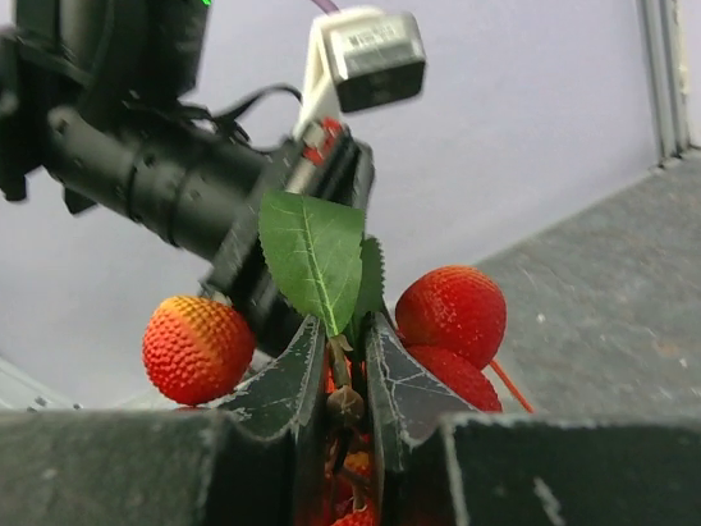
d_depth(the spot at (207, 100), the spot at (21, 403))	7.9 in
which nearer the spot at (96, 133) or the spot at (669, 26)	The spot at (96, 133)
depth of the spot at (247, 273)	7.9 in
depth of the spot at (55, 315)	26.4 in
